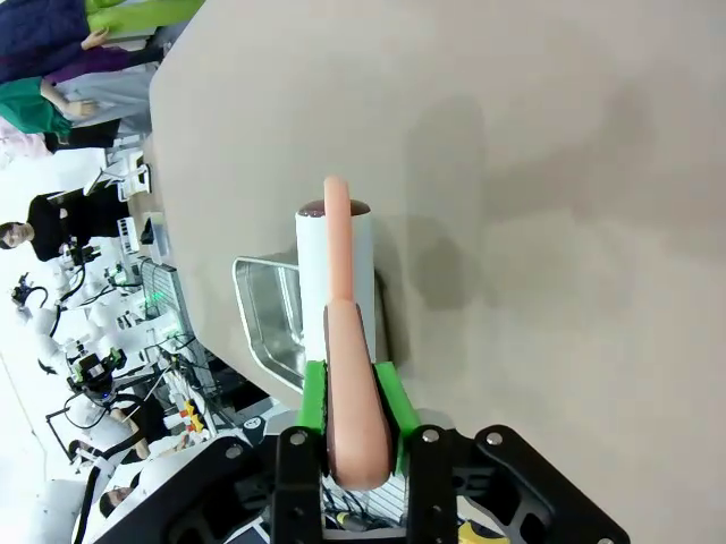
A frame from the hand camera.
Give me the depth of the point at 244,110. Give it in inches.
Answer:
17.0in, roughly.
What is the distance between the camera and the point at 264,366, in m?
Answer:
About 0.430m.
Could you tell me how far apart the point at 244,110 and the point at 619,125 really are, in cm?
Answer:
My estimate is 39.3cm.
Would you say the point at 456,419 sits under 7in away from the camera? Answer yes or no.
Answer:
No
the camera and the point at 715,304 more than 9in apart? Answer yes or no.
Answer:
No
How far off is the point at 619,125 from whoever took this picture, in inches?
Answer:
The camera is 6.4in from the point at 619,125.
